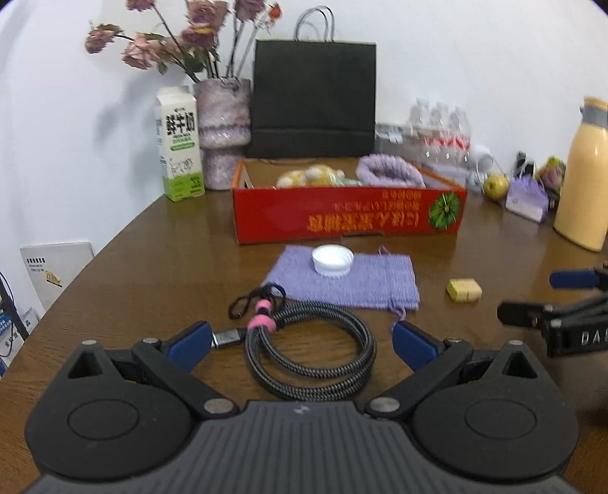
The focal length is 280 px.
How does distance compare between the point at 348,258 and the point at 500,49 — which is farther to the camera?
the point at 500,49

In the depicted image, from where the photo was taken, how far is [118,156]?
2.040 feet

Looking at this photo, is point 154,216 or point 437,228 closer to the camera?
point 437,228

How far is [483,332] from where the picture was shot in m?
0.20

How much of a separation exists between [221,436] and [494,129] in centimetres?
95.1

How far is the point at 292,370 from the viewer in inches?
6.74

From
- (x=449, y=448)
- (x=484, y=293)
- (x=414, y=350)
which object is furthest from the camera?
(x=484, y=293)

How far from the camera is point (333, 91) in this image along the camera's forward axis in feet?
1.67

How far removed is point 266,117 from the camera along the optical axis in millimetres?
528

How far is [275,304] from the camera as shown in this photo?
0.22 metres

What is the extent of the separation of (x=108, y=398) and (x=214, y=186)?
1.901ft

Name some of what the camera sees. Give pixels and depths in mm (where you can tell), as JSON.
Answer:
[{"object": "red cardboard box", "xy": [348, 216], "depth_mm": 350}, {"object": "yellow flask", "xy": [584, 178]}, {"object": "milk carton", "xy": [178, 163], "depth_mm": 501}, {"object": "coiled braided cable", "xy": [311, 353]}, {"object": "purple fuzzy band", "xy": [390, 170]}, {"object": "black paper bag", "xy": [316, 98], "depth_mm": 517}]

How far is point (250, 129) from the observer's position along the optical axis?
542 millimetres

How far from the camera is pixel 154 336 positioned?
0.20 metres

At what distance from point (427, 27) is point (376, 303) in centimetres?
75.3

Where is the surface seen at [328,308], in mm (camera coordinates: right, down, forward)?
(21, 43, 220)

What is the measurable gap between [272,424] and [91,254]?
0.96 m

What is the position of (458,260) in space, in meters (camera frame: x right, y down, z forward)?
(0.196, 0.008, 0.318)
